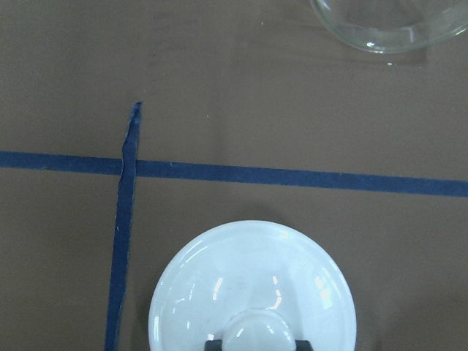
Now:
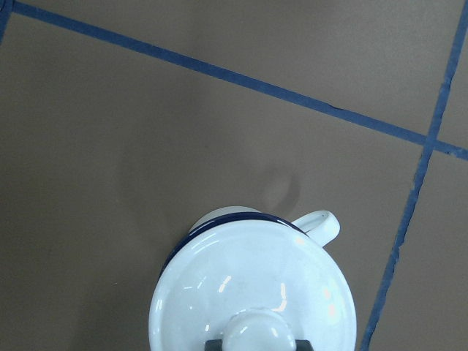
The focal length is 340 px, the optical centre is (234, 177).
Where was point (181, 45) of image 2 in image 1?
[385, 164]
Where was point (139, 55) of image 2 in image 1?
[330, 194]
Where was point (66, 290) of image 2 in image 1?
out of view
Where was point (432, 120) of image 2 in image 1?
out of view
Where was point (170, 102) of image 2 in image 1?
[392, 249]
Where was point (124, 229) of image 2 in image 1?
out of view
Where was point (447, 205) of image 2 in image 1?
out of view
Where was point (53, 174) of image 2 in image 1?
out of view
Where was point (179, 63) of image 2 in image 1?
[389, 190]
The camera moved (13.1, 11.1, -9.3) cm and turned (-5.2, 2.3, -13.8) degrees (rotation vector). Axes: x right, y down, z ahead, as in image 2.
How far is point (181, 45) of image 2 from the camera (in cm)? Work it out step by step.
Match in image 1: (385, 164)
Lens distortion: small
Corrected for the turn = (385, 164) rotated by (5.2, -2.3, 13.8) degrees = (372, 168)
Parallax in x = 372 - 181 = 191 px
Pixels from centre = 372 - 234 = 138 px
Depth = (focal length * move right - pixels from centre * move ahead) / parallax = (340 * 13.1 - 138 * (-9.3)) / 191 = (4454 - (-1283.4)) / 191 = 5737.4 / 191 = 30.0 cm
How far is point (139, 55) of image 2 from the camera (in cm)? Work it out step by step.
Match in image 1: (330, 194)
Lens distortion: small
Corrected for the turn = (330, 194) rotated by (5.2, -2.3, 13.8) degrees = (312, 184)
Parallax in x = 312 - 139 = 173 px
Pixels from centre = 312 - 234 = 78 px
Depth = (focal length * move right - pixels from centre * move ahead) / parallax = (340 * 13.1 - 78 * (-9.3)) / 173 = (4454 - (-725.4)) / 173 = 5179.4 / 173 = 29.9 cm
